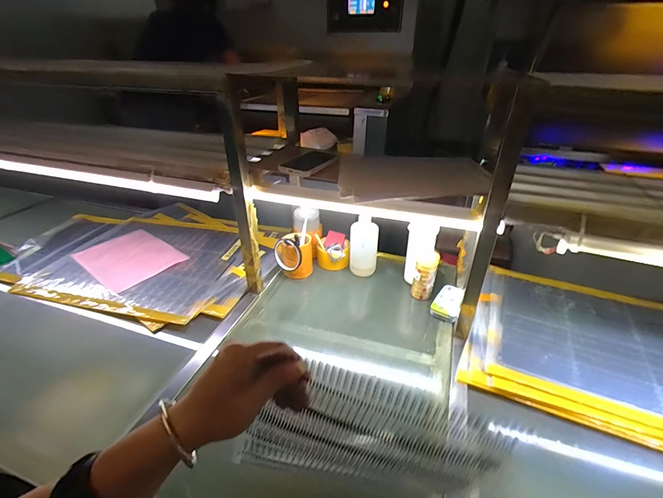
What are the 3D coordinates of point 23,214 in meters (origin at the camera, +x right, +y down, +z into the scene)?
(-1.002, -0.112, 1.107)

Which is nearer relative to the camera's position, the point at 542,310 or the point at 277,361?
the point at 277,361

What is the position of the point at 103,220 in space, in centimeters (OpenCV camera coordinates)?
(-69.7, -8.8, 104.1)

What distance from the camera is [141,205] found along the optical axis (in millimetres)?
1326

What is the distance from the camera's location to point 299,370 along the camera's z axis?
1.017ft

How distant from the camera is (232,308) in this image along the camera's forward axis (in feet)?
2.616

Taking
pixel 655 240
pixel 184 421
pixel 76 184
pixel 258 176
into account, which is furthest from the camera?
pixel 76 184

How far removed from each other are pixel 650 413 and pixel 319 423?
624mm

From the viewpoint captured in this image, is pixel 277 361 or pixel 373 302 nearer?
pixel 277 361

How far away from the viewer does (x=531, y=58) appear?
5.563ft

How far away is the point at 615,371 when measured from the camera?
0.660m

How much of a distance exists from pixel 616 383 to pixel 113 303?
103.6cm

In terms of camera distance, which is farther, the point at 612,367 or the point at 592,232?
the point at 612,367

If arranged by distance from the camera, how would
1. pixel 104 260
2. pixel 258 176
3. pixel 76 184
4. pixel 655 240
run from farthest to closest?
pixel 76 184 > pixel 104 260 > pixel 258 176 > pixel 655 240

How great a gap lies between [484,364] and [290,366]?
0.520 meters

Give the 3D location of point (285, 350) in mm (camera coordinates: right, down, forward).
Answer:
(-42, 91, 306)

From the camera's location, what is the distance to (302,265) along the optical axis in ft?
2.909

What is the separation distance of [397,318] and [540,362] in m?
0.337

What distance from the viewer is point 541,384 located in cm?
62.9

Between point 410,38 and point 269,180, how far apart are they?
1636mm

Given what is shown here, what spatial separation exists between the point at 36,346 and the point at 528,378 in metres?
1.045

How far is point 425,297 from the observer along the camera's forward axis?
0.836 meters

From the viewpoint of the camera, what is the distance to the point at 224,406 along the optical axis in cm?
28.6
